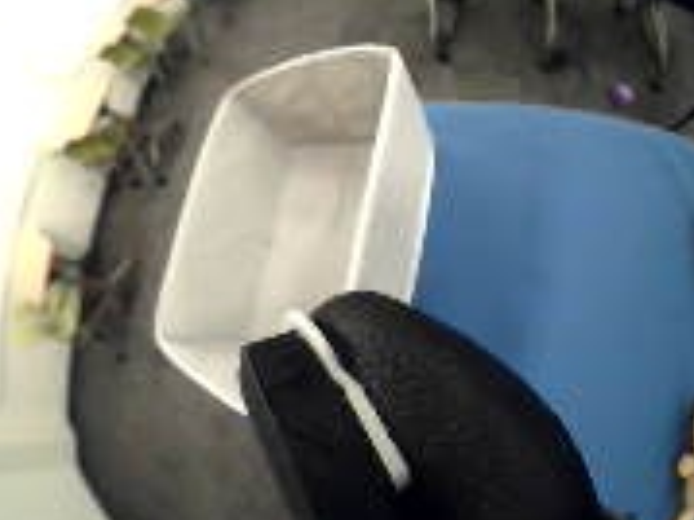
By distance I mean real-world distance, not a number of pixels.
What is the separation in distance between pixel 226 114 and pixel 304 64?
0.137 metres

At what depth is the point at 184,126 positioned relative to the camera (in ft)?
6.328

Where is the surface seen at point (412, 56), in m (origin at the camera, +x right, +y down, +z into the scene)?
(0.382, -1.000, 1.338)

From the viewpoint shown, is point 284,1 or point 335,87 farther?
point 284,1

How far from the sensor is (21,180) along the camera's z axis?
1.417m

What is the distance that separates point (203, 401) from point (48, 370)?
1893 millimetres

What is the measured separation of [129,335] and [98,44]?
272.6 cm

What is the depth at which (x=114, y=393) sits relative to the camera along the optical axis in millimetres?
1635

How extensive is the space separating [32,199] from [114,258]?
92.1 cm

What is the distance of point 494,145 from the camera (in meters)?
0.355

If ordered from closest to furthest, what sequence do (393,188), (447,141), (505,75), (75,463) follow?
(393,188) → (447,141) → (505,75) → (75,463)

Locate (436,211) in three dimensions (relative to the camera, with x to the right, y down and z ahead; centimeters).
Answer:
(11.0, -5.8, 36.9)

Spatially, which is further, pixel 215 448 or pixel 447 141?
pixel 215 448

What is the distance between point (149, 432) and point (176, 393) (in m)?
0.415

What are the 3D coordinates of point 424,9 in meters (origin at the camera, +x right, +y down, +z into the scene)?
(0.522, -1.361, 1.368)

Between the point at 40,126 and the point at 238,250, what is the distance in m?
2.773

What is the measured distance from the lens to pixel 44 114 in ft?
4.845

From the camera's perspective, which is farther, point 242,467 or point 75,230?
point 75,230

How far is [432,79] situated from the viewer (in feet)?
4.178

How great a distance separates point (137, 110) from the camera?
2.299 m

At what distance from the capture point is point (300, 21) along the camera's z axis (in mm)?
1739

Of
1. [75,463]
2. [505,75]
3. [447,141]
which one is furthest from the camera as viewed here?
[75,463]

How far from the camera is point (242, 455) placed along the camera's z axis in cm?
122.8
